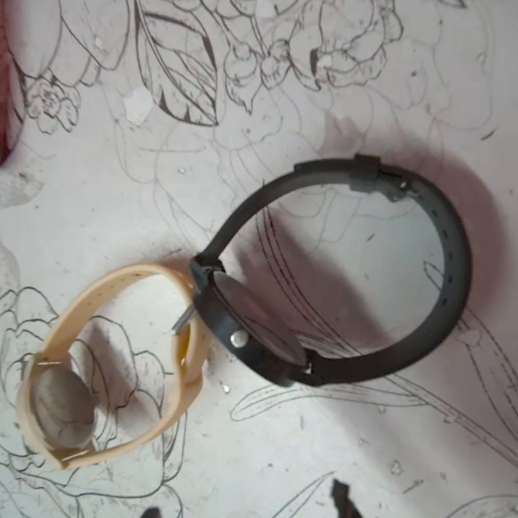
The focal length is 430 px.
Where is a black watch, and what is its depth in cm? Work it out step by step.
Location: (243, 323)
Edges: (233, 353), (444, 195)
Span in pixels = √((444 − 233)² + (353 − 195)²) = 264 px
True span ≈ 6.8 cm
Distance = focal length × true span / span in pixels = 430 × 6.8 / 264 = 11.1 cm
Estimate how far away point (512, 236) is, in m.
0.120
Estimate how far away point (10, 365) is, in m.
0.189
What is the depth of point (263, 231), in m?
0.143
